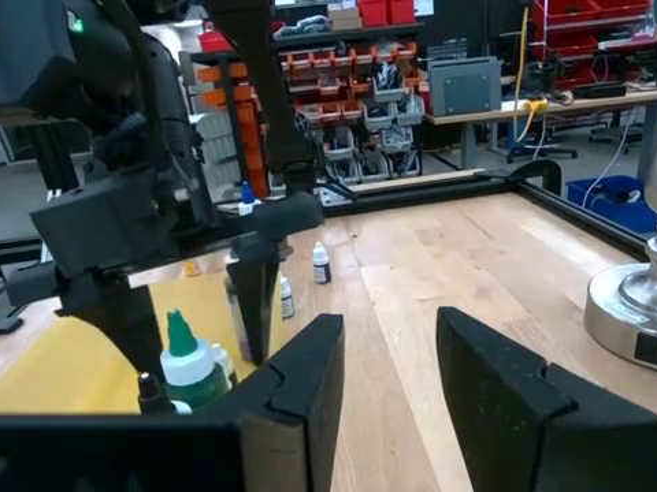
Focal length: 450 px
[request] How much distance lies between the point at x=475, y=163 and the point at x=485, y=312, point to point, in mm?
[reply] 2516 millimetres
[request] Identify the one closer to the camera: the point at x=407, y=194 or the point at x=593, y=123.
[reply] The point at x=407, y=194
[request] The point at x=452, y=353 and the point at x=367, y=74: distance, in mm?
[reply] 2323 millimetres
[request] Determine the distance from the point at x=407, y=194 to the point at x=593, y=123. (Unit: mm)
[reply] 4364 millimetres
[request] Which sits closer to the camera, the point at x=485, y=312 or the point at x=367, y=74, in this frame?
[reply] The point at x=485, y=312
